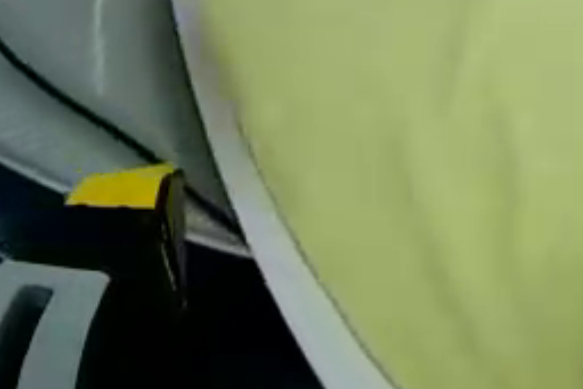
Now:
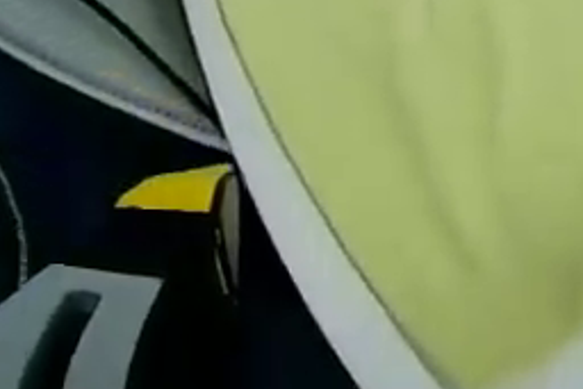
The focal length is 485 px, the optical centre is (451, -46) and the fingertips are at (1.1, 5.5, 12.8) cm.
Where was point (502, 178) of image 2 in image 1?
[520, 278]
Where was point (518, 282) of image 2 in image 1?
[540, 376]
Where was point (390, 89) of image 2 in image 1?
[407, 198]
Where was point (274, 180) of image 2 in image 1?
[293, 282]
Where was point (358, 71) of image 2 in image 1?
[375, 182]
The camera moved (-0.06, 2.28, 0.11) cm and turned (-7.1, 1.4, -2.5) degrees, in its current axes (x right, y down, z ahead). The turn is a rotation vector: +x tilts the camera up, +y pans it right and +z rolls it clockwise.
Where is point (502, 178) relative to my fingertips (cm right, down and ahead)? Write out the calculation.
In image 1: (520, 278)
Lens distortion: too large to triangulate
Depth ≈ 15.2 cm
Right of the camera ≈ 1.7 cm
Down from the camera ≈ 7.7 cm
Offset = (right, down, depth) - fingertips = (1.7, 7.7, 15.2) - (1.1, 5.5, 12.8) = (0.6, 2.2, 2.4) cm
Would closing now pinch that exact spot? no
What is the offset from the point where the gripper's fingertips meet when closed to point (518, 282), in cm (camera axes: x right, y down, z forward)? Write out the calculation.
In image 1: (540, 376)
Lens distortion: too large to triangulate
Depth ≈ 12.6 cm
Right of the camera ≈ 2.1 cm
Down from the camera ≈ 10.4 cm
Offset = (right, down, depth) - fingertips = (2.1, 10.4, 12.6) - (1.1, 5.5, 12.8) = (1.0, 4.9, -0.2) cm
Would closing now pinch that exact spot? no
